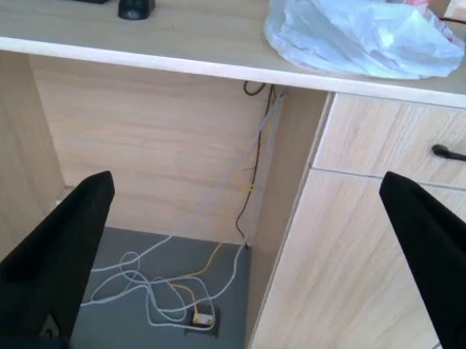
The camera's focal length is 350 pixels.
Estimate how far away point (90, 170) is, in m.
1.176
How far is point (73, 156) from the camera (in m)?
1.140
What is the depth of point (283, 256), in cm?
67.8
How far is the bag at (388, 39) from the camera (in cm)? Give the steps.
Actual span: about 22.3 cm
Edges: (268, 39), (460, 39)
Span in the image = 460 - 268 = 192 px
Depth = focal length * actual span / span in the image = 350 * 22.3 / 192 = 40.7 cm
